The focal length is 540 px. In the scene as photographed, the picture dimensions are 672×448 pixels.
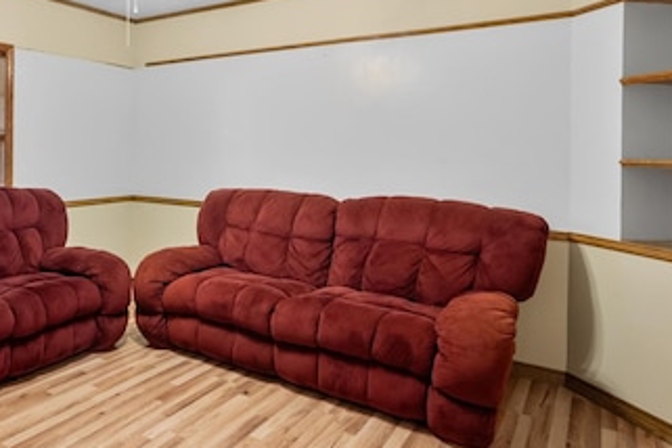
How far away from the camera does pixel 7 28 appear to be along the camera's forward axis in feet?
11.7

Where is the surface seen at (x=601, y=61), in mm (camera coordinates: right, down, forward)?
(1394, -909, 3283)

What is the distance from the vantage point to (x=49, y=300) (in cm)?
294

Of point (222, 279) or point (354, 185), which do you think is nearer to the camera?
point (222, 279)

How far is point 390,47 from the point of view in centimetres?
385

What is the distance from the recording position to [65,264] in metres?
3.37

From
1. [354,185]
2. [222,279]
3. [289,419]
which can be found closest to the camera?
[289,419]

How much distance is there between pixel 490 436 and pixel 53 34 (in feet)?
13.3

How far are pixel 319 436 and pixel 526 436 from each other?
3.22ft

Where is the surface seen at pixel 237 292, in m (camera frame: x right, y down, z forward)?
(-0.61, 0.40, 3.29)

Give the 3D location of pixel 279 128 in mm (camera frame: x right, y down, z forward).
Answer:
(-469, -770, 4306)

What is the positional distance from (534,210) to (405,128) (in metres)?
0.93

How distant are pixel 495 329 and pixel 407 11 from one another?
2.21 m

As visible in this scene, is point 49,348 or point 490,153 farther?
point 490,153

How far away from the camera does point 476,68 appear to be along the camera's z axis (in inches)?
144

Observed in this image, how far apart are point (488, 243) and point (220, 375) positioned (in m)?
1.71

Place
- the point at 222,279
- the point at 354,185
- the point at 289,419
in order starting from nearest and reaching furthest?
the point at 289,419 → the point at 222,279 → the point at 354,185

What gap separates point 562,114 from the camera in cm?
352

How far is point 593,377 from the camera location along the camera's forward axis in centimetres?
348

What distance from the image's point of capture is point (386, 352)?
286 centimetres

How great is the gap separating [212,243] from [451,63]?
208 cm

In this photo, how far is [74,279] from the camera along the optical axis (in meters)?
3.21
